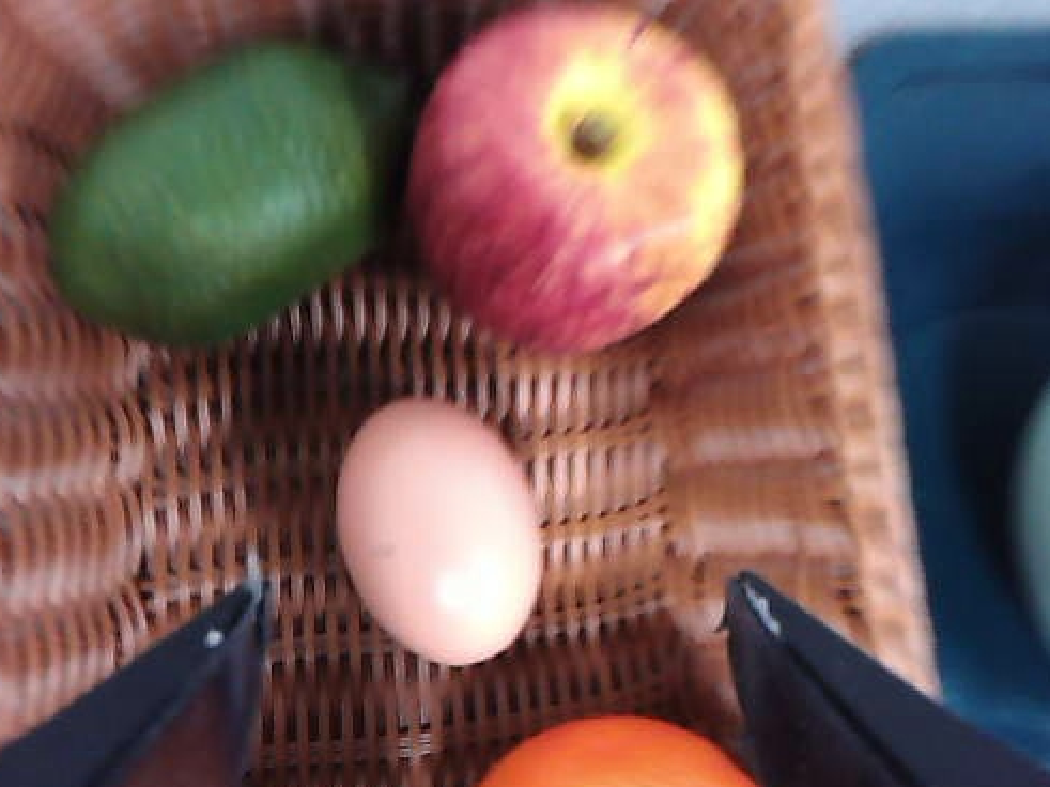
width of the egg in scene:
0.043 metres
object length the green fruit:
0.085 metres
the green fruit grip opening:
0.050 metres
the red-yellow apple real width:
0.068 metres
